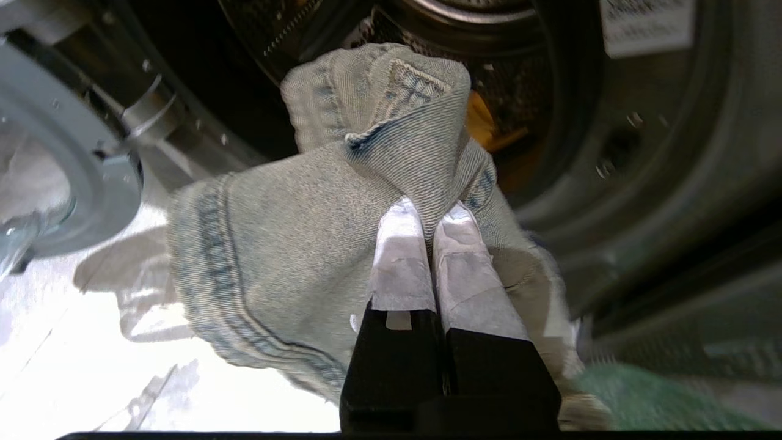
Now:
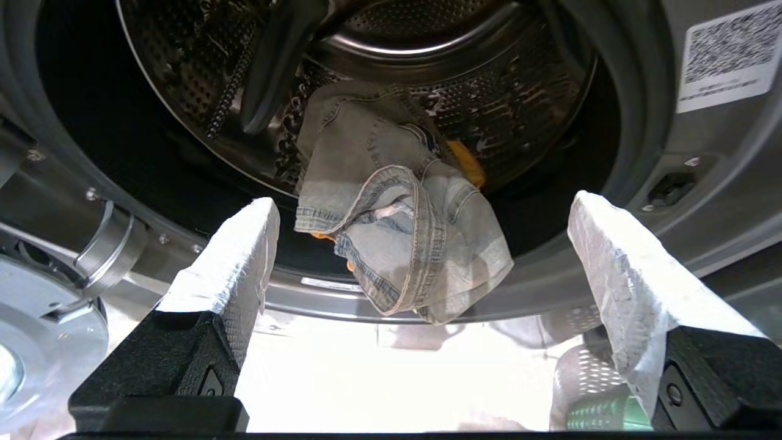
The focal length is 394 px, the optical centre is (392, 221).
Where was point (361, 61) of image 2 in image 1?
[427, 21]
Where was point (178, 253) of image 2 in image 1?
[210, 141]
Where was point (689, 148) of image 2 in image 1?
[626, 101]
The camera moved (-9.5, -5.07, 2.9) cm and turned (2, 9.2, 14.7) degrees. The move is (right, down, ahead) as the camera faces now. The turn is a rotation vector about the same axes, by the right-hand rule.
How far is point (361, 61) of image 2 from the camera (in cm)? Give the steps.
In image 1: (427, 21)
Lens distortion: small
With the camera's turn undone = (427, 21) rotated by (-2, -9.2, -14.7) degrees = (314, 42)
Shift in x = 314 - 361 = -47 px
Pixels from centre = 314 - 392 = -78 px
Depth = (focal length × move right - pixels from centre × move ahead) / shift = (394 × (-9.5) - (-78) × 2.9) / (-47) = (-3743 - (-226.2)) / (-47) = -3516.8 / (-47) = 74.8 cm
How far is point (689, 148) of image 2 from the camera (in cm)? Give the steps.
In image 1: (626, 101)
Lens distortion: small
With the camera's turn undone = (626, 101) rotated by (-2, -9.2, -14.7) degrees = (514, 80)
Shift in x = 514 - 689 = -175 px
Pixels from centre = 514 - 392 = 122 px
Depth = (focal length × move right - pixels from centre × move ahead) / shift = (394 × (-9.5) - 122 × 2.9) / (-175) = (-3743 - 353.8) / (-175) = -4096.8 / (-175) = 23.4 cm
